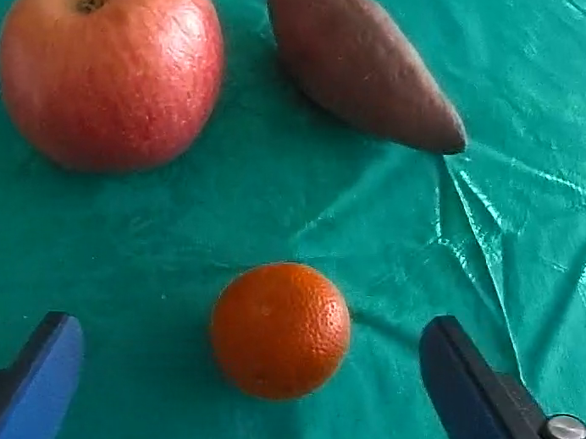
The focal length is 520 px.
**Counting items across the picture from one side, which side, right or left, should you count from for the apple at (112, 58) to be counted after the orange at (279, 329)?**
right

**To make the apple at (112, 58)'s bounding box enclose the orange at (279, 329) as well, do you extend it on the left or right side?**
right

